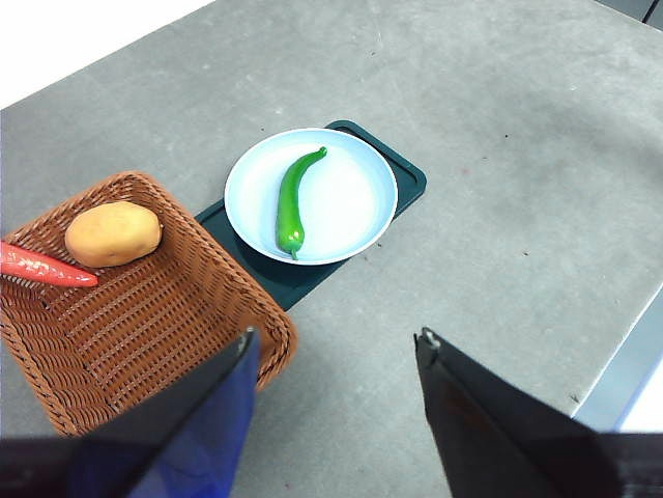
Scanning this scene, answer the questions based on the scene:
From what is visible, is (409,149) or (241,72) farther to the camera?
(241,72)

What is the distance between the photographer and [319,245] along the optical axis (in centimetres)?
54.2

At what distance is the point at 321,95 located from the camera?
26.91 inches

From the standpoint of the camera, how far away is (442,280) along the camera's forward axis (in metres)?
0.52

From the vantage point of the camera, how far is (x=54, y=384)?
0.40 meters

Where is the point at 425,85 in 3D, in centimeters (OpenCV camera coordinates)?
(12.7, -24.2, 69.6)

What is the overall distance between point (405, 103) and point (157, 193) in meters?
0.37

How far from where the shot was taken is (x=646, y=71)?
2.357 feet

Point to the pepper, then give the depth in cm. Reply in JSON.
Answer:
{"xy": [291, 202], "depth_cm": 54.8}

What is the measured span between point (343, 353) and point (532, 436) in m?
0.41

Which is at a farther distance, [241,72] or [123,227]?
[241,72]

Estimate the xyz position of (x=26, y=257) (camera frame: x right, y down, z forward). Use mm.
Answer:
(-301, 8, 454)

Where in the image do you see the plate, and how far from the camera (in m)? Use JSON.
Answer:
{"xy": [352, 208], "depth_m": 0.572}

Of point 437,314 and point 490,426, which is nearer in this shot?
point 490,426

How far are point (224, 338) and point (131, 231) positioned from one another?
0.14 meters

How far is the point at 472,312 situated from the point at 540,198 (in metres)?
0.19

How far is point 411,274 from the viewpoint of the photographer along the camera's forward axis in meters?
0.53

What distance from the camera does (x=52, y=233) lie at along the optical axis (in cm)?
48.9

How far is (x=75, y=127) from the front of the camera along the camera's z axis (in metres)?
0.65
